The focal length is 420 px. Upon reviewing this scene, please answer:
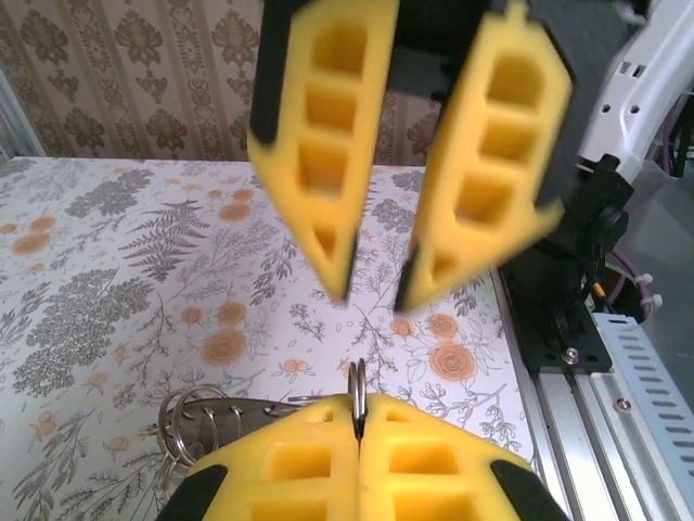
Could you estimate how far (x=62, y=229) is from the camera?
0.518 meters

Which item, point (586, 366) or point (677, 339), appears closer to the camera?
point (586, 366)

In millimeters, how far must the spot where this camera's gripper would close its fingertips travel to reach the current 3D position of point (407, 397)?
260

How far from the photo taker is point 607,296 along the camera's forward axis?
0.426 meters

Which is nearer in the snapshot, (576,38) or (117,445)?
(576,38)

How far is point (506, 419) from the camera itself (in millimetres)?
325

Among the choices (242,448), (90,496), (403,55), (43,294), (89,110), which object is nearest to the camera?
(242,448)

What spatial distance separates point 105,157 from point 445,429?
2.677 feet

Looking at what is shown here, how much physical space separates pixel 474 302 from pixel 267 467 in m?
0.377

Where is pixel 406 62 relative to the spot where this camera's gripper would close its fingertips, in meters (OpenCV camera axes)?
(0.015, -0.093, 0.030)

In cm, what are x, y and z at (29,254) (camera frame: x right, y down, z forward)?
(-37.0, -0.8, 48.1)

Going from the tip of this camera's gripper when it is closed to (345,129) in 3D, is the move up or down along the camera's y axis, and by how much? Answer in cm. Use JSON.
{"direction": "up", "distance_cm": 6.3}

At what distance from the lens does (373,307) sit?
0.415 m

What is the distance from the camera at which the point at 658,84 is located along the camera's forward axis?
29.5 cm

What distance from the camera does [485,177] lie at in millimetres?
85

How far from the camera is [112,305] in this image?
41.9 centimetres

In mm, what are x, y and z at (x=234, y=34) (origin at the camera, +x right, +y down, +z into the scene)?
(-160, -313, 578)

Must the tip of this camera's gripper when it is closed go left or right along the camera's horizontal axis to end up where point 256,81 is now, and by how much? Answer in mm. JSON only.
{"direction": "left", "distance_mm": 21}

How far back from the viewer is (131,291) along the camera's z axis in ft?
1.422

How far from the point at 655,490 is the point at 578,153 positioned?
31.3 centimetres

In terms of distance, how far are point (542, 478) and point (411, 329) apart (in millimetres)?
155

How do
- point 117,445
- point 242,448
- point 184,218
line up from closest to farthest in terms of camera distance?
point 242,448, point 117,445, point 184,218

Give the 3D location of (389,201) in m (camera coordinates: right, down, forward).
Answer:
(0.052, -0.079, 0.558)

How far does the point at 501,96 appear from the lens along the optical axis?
0.292 ft

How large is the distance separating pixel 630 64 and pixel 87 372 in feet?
1.621

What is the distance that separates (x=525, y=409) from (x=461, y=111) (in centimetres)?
31.1

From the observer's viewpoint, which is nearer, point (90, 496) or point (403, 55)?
point (403, 55)
